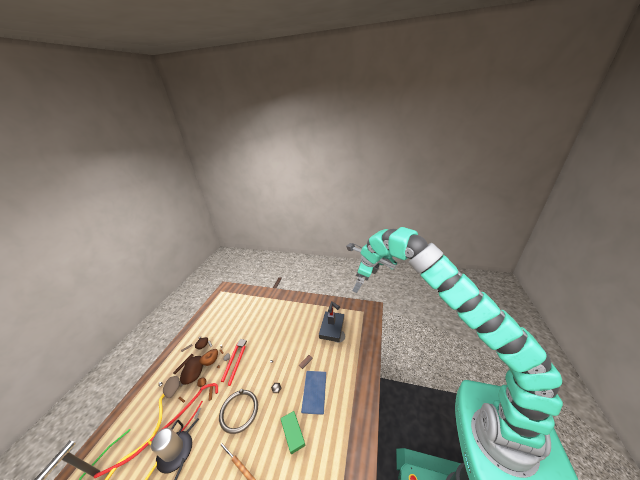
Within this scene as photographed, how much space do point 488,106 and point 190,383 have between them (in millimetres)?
3232

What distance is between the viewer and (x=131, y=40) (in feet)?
6.57

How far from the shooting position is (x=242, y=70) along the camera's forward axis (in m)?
2.56

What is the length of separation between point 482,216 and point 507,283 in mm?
899

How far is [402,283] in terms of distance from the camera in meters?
3.02

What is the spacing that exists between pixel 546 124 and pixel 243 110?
3056 millimetres

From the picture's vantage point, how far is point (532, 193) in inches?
98.83

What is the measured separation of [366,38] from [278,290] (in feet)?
7.86

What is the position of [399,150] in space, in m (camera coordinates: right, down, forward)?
(0.867, -0.976, 2.600)

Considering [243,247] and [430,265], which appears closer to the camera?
[430,265]

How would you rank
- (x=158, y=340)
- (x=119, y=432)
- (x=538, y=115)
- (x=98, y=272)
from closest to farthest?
(x=119, y=432)
(x=538, y=115)
(x=98, y=272)
(x=158, y=340)

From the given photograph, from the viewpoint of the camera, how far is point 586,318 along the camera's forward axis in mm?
1942

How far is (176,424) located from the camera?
1236 millimetres

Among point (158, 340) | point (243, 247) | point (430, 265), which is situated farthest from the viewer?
point (243, 247)

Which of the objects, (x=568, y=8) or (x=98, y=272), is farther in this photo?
(x=98, y=272)

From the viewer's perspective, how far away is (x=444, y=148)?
2486 millimetres

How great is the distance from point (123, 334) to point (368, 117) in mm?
3519

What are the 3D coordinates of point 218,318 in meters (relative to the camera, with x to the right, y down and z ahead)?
(-0.770, 0.595, 1.809)

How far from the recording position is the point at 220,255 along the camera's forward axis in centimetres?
383.8

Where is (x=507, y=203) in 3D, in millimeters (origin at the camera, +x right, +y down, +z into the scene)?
(2060, -401, 2621)

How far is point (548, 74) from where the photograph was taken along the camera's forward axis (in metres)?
2.01

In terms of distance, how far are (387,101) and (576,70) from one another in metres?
1.49

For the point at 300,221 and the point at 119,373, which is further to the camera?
the point at 300,221
